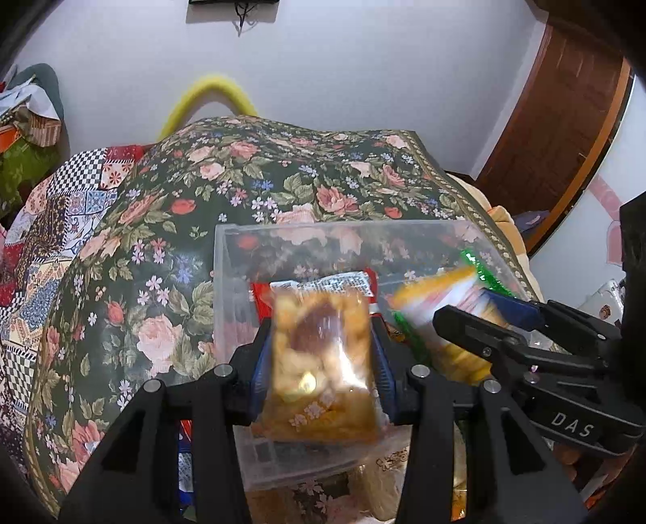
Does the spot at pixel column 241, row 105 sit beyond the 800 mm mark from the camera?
yes
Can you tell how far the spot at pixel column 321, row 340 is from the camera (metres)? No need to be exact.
about 0.10 m
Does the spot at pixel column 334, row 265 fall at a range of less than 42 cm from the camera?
yes
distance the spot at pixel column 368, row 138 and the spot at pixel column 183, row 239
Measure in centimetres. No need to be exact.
about 45 cm
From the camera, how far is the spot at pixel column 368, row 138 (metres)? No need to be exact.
about 0.51 m
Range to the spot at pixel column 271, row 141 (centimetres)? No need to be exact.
about 42 cm
